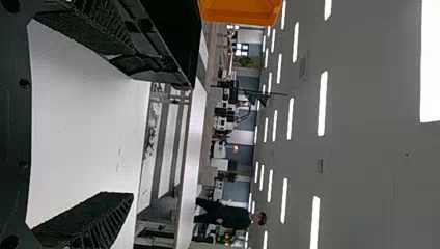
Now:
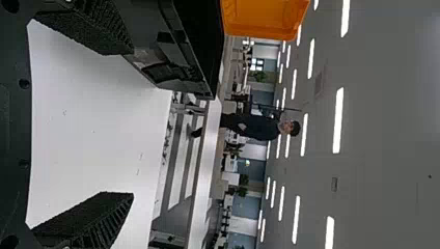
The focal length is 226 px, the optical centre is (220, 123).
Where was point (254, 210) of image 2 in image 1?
[244, 193]
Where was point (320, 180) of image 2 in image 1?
[306, 162]
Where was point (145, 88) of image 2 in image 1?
[120, 80]
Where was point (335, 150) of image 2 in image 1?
[320, 133]
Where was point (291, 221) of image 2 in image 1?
[279, 202]
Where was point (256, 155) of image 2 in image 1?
[244, 140]
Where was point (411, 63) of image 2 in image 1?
[391, 45]
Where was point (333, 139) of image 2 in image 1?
[318, 122]
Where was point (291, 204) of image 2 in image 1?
[279, 187]
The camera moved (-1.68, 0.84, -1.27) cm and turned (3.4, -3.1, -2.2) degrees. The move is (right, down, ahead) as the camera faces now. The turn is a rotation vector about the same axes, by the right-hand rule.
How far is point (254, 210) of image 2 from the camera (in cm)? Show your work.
Match in image 1: (244, 193)
Lens distortion: small
Without the rotation = (244, 193) rotated by (-3.4, 3.1, 2.2) degrees = (254, 210)
Shift in x = 254 − 254 = 0 px, too small to triangulate
Depth ≈ 1147.0 cm
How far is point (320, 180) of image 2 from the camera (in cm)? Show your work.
Match in image 1: (306, 162)
Lens distortion: small
Without the rotation = (306, 162) rotated by (-3.4, 3.1, 2.2) degrees = (320, 181)
Shift in y = 181 − 180 = 1 px, too small to triangulate
Depth ≈ 498.4 cm
